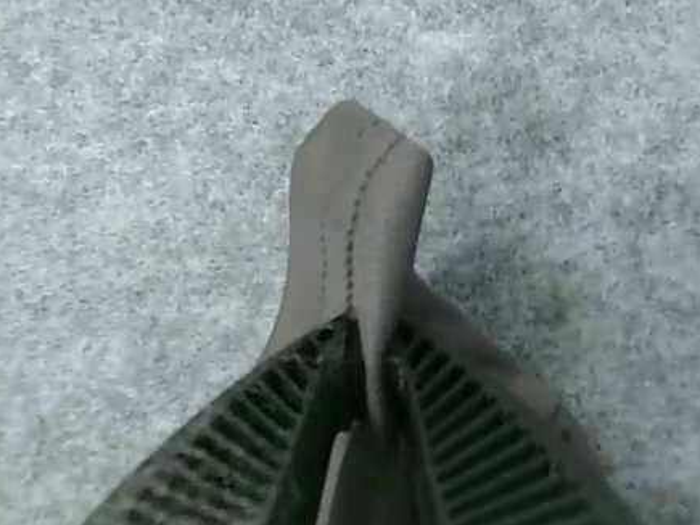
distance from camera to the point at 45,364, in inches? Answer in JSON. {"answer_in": 6.6}
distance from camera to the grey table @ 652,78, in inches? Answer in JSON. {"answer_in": 5.9}
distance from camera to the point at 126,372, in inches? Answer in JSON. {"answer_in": 6.5}
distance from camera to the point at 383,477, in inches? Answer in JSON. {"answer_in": 5.2}
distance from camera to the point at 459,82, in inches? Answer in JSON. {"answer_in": 6.3}
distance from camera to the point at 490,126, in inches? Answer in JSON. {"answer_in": 6.1}
